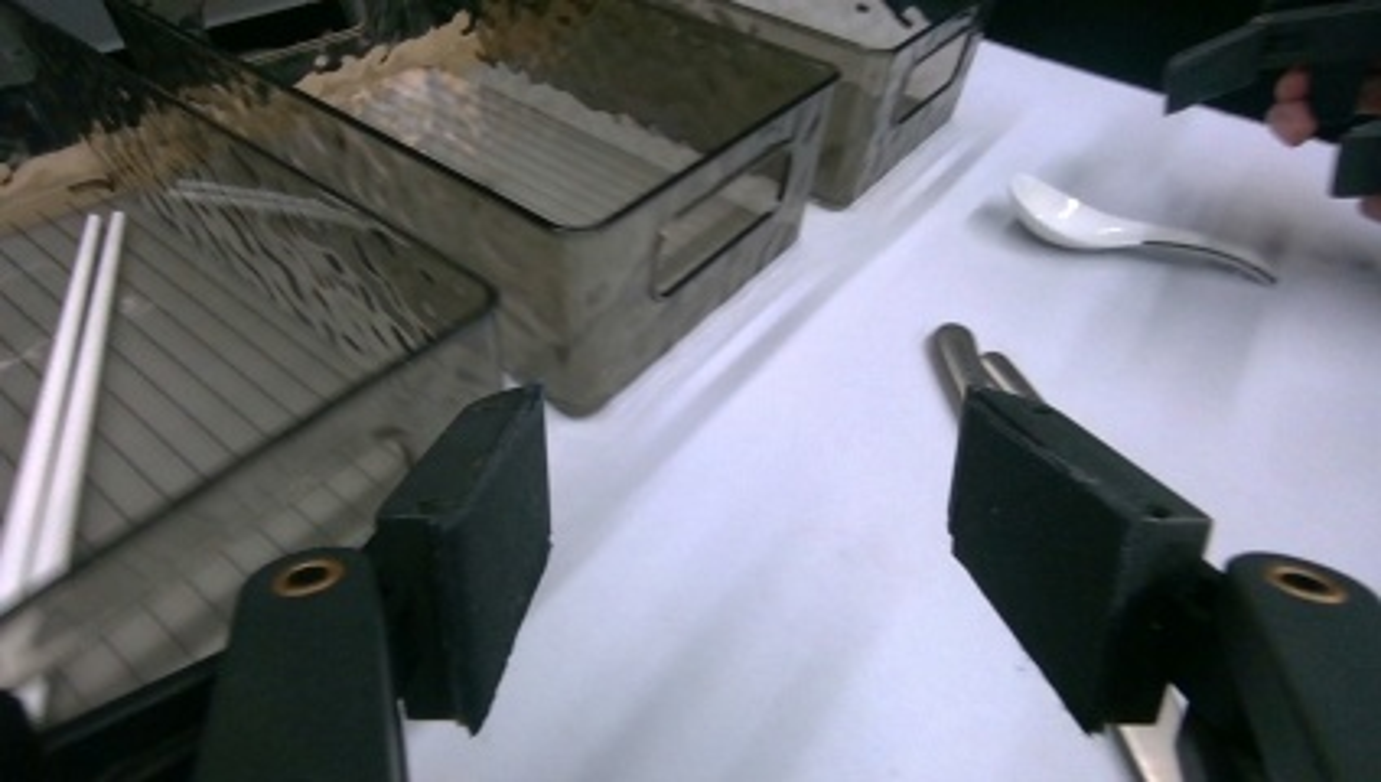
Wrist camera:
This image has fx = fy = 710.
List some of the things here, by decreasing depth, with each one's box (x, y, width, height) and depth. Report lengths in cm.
1. transparent gray plastic bin: [107, 0, 727, 414], 34.9 cm
2. white spoon: [1010, 173, 267, 110], 33.6 cm
3. transparent gray plastic bin: [664, 0, 326, 209], 31.0 cm
4. transparent gray plastic bin: [0, 0, 502, 720], 24.8 cm
5. white chopstick: [0, 212, 127, 397], 19.2 cm

